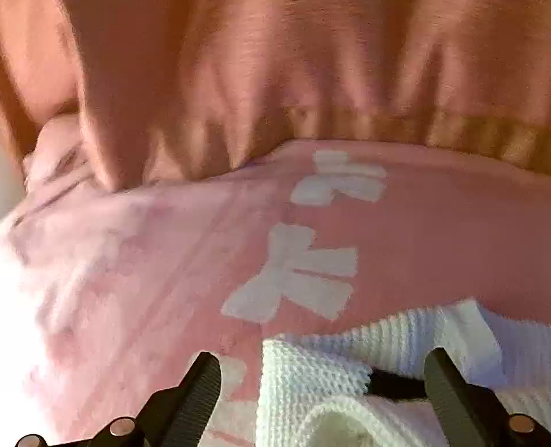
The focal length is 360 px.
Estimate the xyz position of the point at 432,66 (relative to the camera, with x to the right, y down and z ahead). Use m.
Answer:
(0.145, -0.156, 0.295)

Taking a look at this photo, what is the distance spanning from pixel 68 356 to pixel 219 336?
13.0 centimetres

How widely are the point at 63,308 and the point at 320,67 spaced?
31.5 centimetres

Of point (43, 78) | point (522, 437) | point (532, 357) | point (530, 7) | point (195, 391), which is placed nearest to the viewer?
point (522, 437)

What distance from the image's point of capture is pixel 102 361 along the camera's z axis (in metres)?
0.229

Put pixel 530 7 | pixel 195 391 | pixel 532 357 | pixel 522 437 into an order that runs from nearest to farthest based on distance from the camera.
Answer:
1. pixel 522 437
2. pixel 195 391
3. pixel 532 357
4. pixel 530 7

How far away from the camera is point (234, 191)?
365mm

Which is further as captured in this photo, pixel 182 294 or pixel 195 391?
pixel 182 294

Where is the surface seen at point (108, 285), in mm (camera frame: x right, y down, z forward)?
(-148, 50, 286)

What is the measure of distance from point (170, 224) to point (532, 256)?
344 mm

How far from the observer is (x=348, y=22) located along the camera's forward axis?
263mm

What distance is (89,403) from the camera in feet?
0.664

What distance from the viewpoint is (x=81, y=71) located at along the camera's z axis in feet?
0.805

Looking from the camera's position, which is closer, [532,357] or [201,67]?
[532,357]

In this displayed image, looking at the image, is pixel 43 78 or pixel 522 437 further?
pixel 43 78

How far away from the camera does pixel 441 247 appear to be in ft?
0.932

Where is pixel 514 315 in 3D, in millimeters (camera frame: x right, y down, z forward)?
(181, 68, 219)

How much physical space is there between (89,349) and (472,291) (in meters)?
0.305

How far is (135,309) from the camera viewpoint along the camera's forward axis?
0.264 m

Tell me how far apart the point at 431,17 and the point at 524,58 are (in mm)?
101

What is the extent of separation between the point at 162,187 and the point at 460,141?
0.335 m

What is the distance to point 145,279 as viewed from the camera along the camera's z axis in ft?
0.944

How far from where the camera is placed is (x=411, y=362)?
0.603ft
